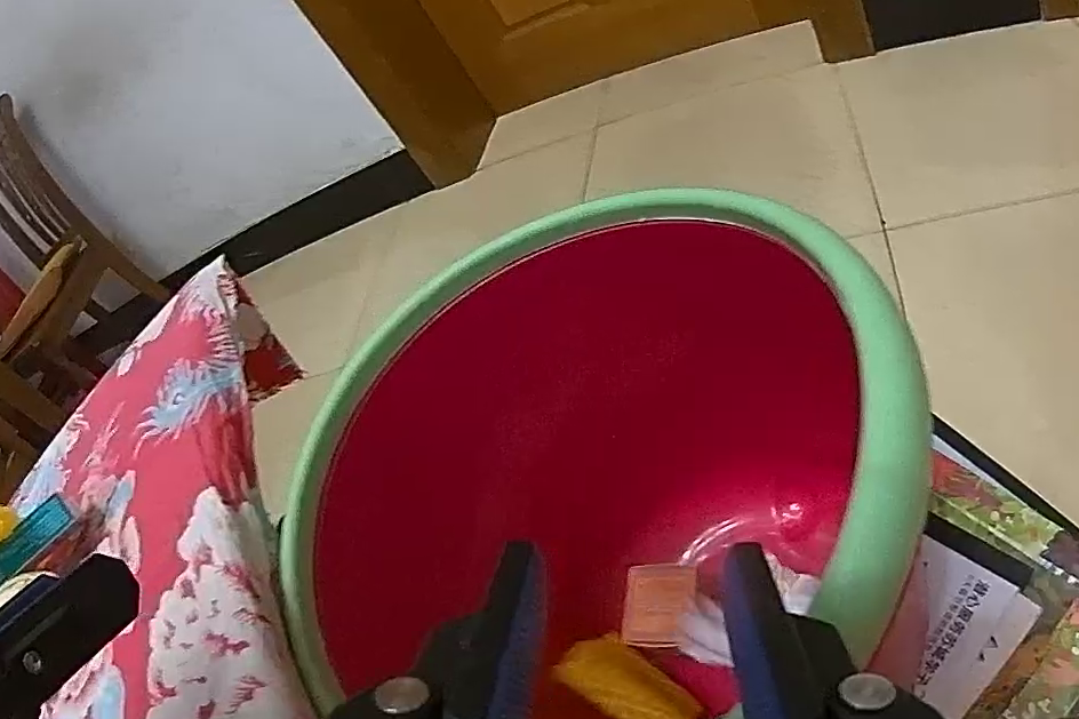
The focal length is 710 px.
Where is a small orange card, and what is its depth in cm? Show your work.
Pixel: (662, 592)
Edges: (653, 647), (663, 564)
Size in pixels = sqrt((663 - 653)**2 + (647 - 564)**2) = 84 px
Actual size ~ 5.1 cm
Depth = focal length * actual size / size in pixels = 710 * 5.1 / 84 = 43.1 cm
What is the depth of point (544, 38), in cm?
142.3
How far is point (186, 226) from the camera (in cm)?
164.1
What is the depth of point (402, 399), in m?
0.312
